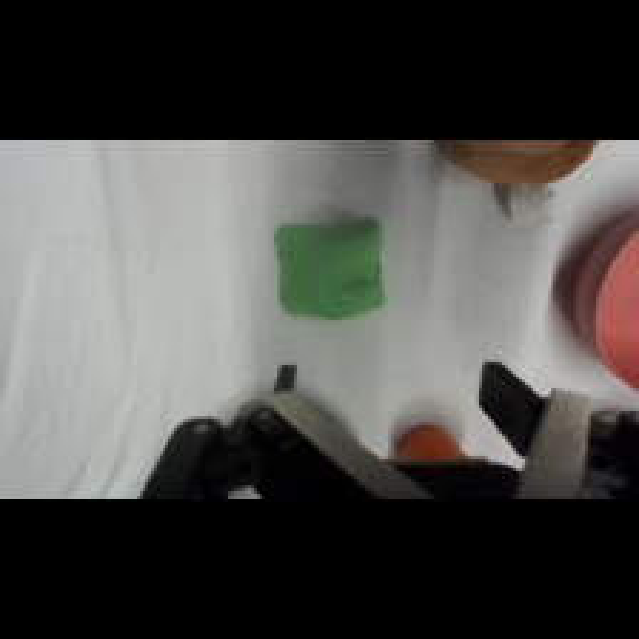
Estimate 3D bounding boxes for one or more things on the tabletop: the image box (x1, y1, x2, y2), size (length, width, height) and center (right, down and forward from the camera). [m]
- green cloth: [274, 223, 385, 320], [0.094, 0.080, 0.034], [0.011, -0.043, 0.307] m

